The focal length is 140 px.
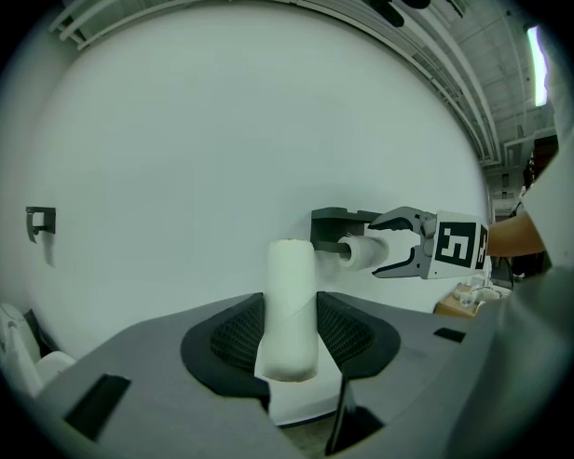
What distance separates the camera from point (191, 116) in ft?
0.881

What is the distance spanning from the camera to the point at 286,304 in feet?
0.310

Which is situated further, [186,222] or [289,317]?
[186,222]

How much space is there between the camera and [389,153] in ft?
1.356

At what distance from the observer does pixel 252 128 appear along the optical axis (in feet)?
1.007

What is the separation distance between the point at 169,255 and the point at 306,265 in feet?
1.132

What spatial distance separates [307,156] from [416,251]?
32.4cm

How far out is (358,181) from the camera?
379mm

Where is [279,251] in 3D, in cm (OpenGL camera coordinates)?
(-0.6, -1.6, -10.2)

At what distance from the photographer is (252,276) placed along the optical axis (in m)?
0.324

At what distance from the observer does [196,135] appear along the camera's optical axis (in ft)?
0.908

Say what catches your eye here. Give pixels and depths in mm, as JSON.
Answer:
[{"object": "empty tube", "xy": [292, 302], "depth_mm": 95}]

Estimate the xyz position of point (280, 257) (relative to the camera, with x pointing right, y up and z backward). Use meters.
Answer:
(-0.005, -0.020, -0.102)

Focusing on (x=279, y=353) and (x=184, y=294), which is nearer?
(x=279, y=353)

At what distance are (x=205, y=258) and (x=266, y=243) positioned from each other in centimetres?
14.7

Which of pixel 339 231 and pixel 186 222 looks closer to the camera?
pixel 186 222

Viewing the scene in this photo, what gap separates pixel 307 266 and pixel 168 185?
36.7 centimetres

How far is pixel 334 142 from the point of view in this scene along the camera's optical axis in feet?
1.174
